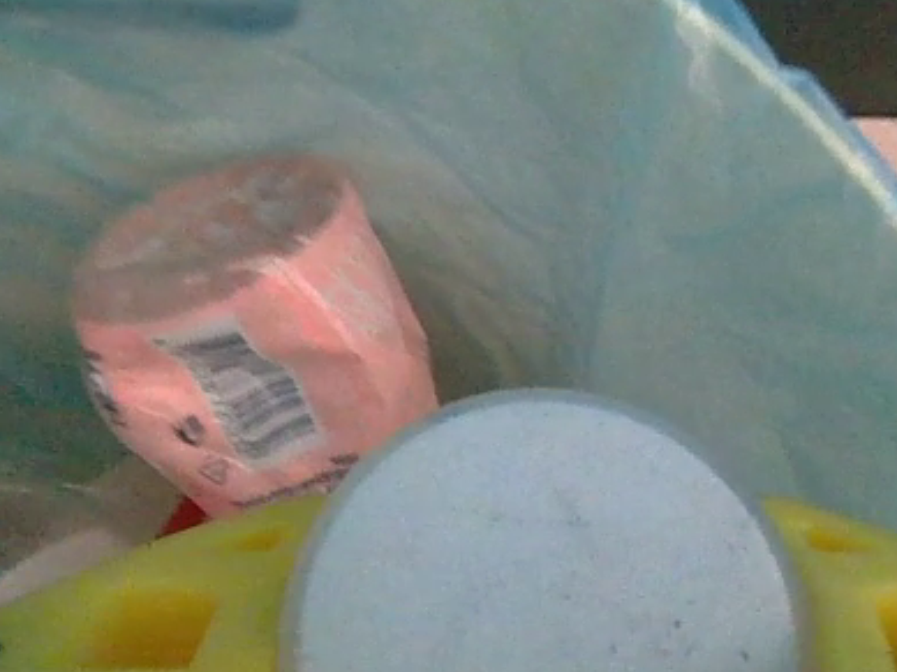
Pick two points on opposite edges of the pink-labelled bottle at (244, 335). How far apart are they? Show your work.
True size ≈ 6.0 cm
Edges: (98, 405), (391, 267)
Apparent size = √((391 - 98)² + (405 - 267)²) = 324 px
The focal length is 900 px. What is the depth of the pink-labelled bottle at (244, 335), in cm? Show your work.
Depth = focal length × true size / apparent size = 900 × 6.0 / 324 = 16.7 cm
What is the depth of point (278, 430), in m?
0.169
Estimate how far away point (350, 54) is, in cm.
16.3
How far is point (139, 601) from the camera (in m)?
0.067
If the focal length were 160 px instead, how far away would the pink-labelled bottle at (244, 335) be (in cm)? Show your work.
Depth = focal length × true size / apparent size = 160 × 6.0 / 324 = 3.0 cm
